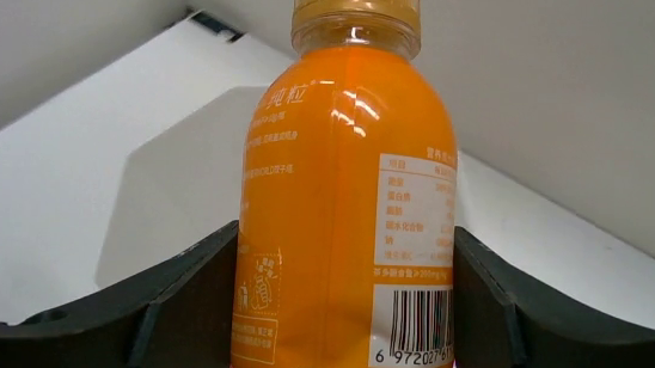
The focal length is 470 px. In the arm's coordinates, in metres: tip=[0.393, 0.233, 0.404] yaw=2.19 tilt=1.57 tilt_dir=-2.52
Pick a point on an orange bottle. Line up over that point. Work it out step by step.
Orange bottle: at (343, 319)
Spot straight below the gripper: (346, 238)
Gap right in the picture: about 0.001 m
Gap up in the picture: about -0.037 m
Picture right, in the arm's axes = (cos(yaw), sin(yaw)) = (cos(2.19), sin(2.19)) = (-0.580, 0.814)
Picture up, in the arm's axes = (-sin(yaw), cos(yaw)) = (-0.814, -0.580)
Move = gap right * picture right + gap up * picture up = 0.001 * (-0.580, 0.814) + (-0.037) * (-0.814, -0.580) = (0.030, 0.022) m
Target = tip + move = (0.393, 0.233) + (0.030, 0.022) = (0.423, 0.255) m
Length of the move = sqrt(0.030^2 + 0.022^2) = 0.037 m
Lined up to begin with (within 0.02 m)? 0.037 >= 0.02, so no
